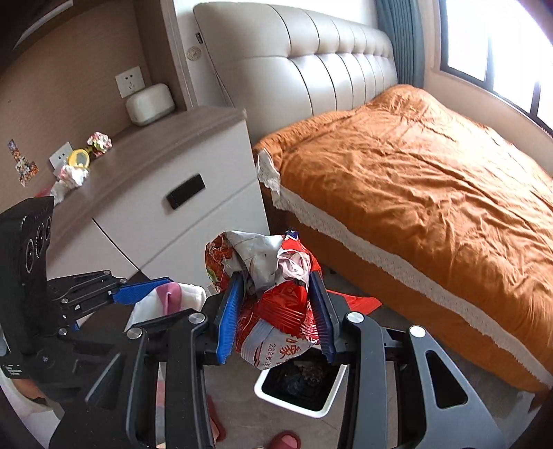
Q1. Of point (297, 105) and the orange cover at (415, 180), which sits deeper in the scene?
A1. point (297, 105)

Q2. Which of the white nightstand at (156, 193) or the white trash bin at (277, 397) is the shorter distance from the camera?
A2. the white nightstand

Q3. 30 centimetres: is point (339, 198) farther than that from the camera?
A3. yep

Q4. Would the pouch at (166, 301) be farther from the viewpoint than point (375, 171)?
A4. nope

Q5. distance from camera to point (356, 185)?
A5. 57 centimetres

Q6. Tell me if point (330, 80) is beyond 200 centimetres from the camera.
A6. nope

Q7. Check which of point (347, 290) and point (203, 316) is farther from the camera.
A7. point (347, 290)

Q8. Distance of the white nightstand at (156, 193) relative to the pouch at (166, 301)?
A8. 23 centimetres

